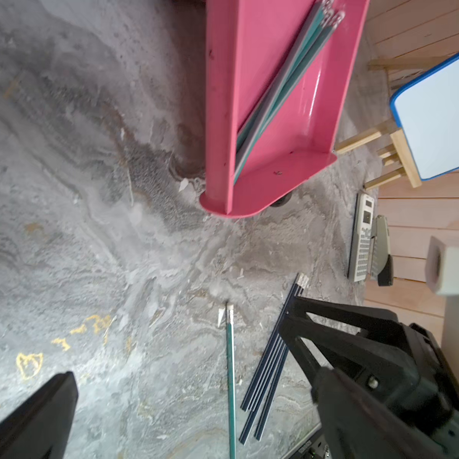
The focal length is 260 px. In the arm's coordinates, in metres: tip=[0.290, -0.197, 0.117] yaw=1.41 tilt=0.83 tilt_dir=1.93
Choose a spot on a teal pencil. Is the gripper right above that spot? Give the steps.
Teal pencil: at (229, 306)
Spot straight below the gripper: (88, 305)
Error right in the picture ≈ 0.139 m
Error up in the picture ≈ -0.035 m
Picture right, in the arm's axes = (cos(yaw), sin(yaw)) = (cos(1.41), sin(1.41)) = (0.160, 0.987)
Picture up, in the arm's axes = (-sin(yaw), cos(yaw)) = (-0.987, 0.160)
Move = error right * picture right + error up * picture up = 0.139 * (0.160, 0.987) + (-0.035) * (-0.987, 0.160) = (0.057, 0.132) m
Goal = tip + move = (0.290, -0.197) + (0.057, 0.132) = (0.347, -0.065) m
Distance to move = sqrt(0.057^2 + 0.132^2) = 0.144 m
Lined up (within 0.02 m)? 0.144 >= 0.02, so no
